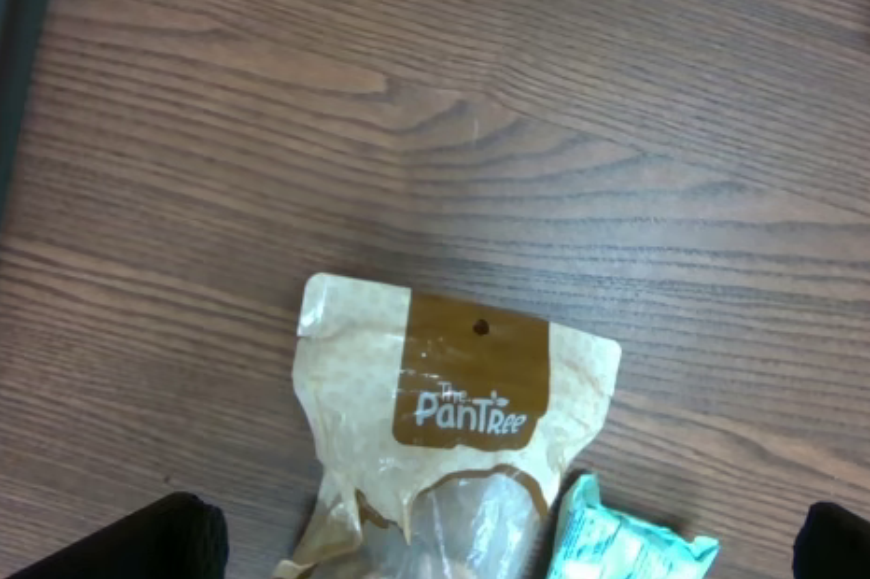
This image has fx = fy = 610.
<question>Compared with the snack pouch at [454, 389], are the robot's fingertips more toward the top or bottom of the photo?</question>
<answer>bottom</answer>
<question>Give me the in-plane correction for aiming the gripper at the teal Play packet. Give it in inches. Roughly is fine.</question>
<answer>right by 2 and down by 6</answer>
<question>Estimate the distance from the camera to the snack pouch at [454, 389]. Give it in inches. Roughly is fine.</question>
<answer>10</answer>
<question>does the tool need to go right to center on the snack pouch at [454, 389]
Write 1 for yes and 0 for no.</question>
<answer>0</answer>
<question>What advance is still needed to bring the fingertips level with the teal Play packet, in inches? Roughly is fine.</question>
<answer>5</answer>
